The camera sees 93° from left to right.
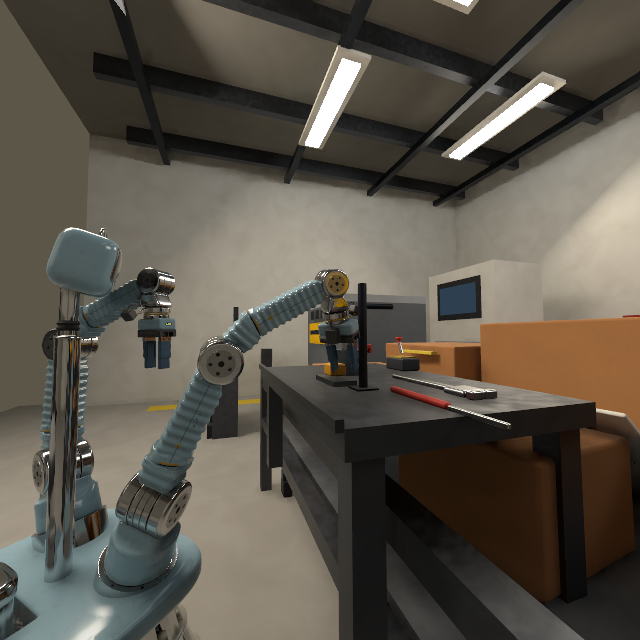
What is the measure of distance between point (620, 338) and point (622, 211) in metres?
4.42

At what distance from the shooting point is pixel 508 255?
5.58 m

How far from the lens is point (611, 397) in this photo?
108.4 cm

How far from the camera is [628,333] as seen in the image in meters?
1.04

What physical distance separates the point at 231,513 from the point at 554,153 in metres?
6.47

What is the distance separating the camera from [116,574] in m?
0.62

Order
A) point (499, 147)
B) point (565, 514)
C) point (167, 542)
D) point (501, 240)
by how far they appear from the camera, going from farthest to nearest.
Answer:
point (501, 240)
point (499, 147)
point (167, 542)
point (565, 514)

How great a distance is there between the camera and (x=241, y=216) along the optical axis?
536.0 cm

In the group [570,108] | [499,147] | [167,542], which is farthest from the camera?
[499,147]

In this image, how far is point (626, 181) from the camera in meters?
3.96

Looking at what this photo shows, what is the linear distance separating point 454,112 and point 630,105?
2.34 meters

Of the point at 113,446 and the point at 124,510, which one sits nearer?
the point at 124,510

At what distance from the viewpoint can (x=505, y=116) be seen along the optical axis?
3800 millimetres

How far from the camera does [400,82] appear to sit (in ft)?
12.34

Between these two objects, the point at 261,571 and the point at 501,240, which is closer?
the point at 261,571

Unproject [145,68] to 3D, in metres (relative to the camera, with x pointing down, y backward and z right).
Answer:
(-2.908, -3.494, -2.018)

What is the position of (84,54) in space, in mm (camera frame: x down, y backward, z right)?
(-2960, -3369, -2626)

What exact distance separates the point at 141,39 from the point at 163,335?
4125mm

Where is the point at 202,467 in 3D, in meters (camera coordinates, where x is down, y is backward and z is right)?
(1.168, -2.394, -0.931)

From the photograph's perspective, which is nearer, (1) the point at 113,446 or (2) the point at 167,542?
(2) the point at 167,542

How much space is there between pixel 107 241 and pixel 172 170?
5.32 meters

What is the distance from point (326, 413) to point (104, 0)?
4.41m

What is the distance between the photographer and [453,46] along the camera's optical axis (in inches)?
129.68
